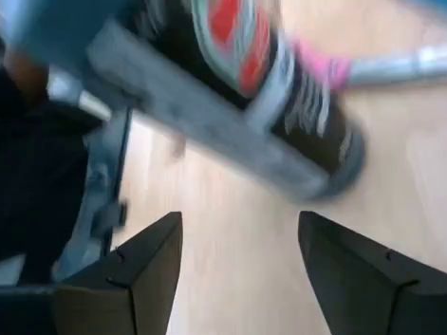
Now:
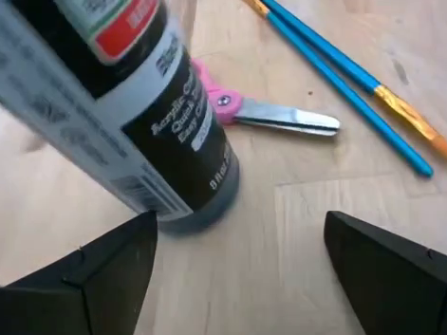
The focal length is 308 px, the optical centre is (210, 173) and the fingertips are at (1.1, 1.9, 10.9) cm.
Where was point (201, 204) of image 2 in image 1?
[333, 172]
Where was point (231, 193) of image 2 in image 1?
[358, 158]
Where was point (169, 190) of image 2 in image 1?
[303, 167]
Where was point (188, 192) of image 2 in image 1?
[321, 166]
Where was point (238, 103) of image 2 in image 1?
[346, 68]
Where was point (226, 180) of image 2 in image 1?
[351, 148]
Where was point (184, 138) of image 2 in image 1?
[310, 126]
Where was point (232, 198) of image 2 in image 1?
[360, 162]
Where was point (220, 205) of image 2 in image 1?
[350, 170]
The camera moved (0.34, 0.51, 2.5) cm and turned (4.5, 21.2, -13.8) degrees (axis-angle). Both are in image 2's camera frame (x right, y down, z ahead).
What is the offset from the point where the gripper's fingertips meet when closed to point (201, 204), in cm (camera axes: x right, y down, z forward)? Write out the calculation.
Same point in image 1: (333, 172)
Lens distortion: small
Corrected for the turn = (333, 172) rotated by (-4.5, -21.2, 13.8) degrees = (208, 210)
Disparity in x = 208 - 201 = 7 px, too small to triangulate
Depth by eye ~ 12.0 cm
Right of the camera = (x - centre x) * depth / focal length = (201 - 210) * 12.0 / 308 = -0.4 cm
Down from the camera = (y - centre y) * depth / focal length = (204 - 173) * 12.0 / 308 = 1.2 cm
Offset = (right, down, depth) - fingertips = (-0.4, 1.2, 12.0) - (1.1, 1.9, 10.9) = (-1.5, -0.7, 1.1) cm
Between the fingers? maybe
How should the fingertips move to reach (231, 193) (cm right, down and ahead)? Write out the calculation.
Same point in image 1: (358, 158)
Lens distortion: small
Corrected for the turn = (358, 158) rotated by (-4.5, -21.2, 13.8) degrees = (232, 202)
Disparity in y = 202 - 193 = 9 px, too small to triangulate
Depth by eye ~ 13.5 cm
Right of the camera = (x - centre x) * depth / focal length = (231 - 210) * 13.5 / 308 = 0.9 cm
Down from the camera = (y - centre y) * depth / focal length = (193 - 173) * 13.5 / 308 = 0.9 cm
Offset = (right, down, depth) - fingertips = (0.9, 0.9, 13.5) - (1.1, 1.9, 10.9) = (-0.2, -1.0, 2.6) cm
Between the fingers? no
